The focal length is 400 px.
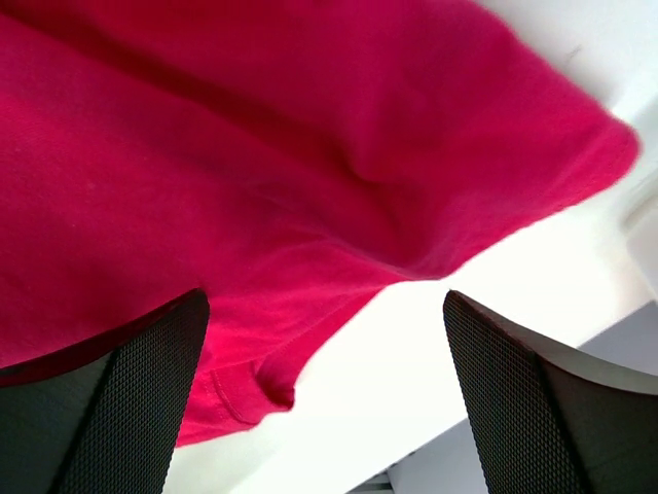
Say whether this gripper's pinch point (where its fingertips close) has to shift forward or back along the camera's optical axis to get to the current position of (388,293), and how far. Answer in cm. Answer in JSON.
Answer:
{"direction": "forward", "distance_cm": 4.4}

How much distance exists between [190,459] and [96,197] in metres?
0.213

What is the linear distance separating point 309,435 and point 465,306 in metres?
0.210

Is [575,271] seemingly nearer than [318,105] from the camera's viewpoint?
No

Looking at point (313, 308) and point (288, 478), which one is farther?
point (288, 478)

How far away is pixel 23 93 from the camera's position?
0.326 feet

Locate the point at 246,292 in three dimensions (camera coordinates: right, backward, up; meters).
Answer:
(-0.033, -0.156, -0.018)

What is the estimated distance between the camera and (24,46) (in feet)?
0.304

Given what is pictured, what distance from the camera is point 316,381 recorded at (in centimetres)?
23.5

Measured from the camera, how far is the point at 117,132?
0.110 meters

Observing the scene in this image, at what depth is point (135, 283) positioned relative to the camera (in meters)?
0.146

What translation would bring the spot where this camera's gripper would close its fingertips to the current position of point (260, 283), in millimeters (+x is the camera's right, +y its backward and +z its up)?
(-24, -4, 4)

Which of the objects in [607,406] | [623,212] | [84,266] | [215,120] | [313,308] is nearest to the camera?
[607,406]

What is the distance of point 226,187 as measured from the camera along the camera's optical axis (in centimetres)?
13.0

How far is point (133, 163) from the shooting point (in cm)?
11.7

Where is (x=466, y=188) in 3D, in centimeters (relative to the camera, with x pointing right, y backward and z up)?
(4.7, -14.0, 2.0)

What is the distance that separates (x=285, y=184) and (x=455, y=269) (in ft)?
0.293

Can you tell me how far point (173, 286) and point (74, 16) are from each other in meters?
0.090

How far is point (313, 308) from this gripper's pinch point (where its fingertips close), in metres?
0.026

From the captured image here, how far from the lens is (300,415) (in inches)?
10.30

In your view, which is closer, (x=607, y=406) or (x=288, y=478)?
(x=607, y=406)

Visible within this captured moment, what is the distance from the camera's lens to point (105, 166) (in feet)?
0.383

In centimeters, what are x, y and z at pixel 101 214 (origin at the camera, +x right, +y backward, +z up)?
(-7.3, -12.7, 1.0)

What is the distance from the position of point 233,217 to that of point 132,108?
0.149 ft

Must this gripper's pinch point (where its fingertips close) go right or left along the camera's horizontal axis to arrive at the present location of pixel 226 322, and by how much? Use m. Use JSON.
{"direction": "left", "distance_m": 0.041}

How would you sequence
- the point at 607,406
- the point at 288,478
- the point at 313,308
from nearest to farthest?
the point at 607,406 → the point at 313,308 → the point at 288,478

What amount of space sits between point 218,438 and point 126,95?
0.223 meters
